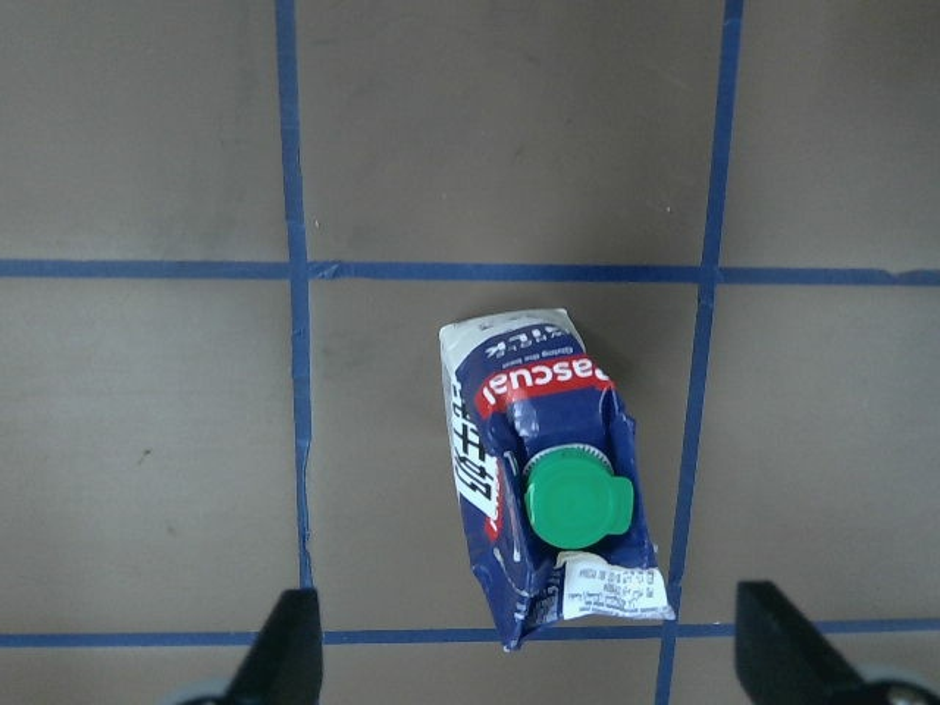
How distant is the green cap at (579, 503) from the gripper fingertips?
6.3 cm
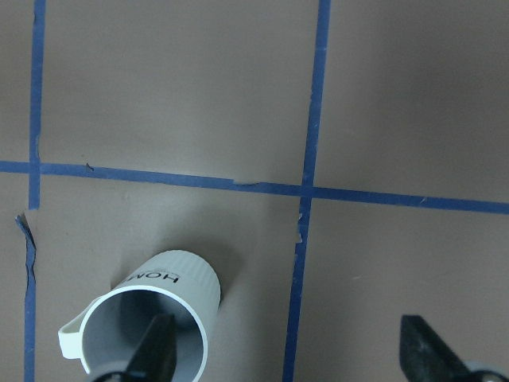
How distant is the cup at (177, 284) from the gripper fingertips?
11.4 cm
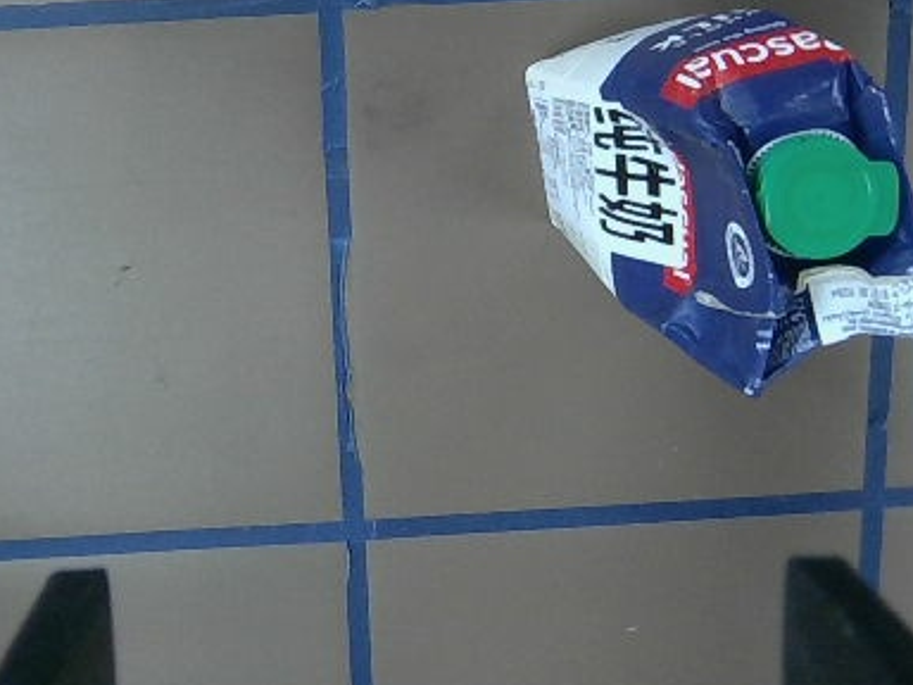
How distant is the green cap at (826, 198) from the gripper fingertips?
16.6 cm
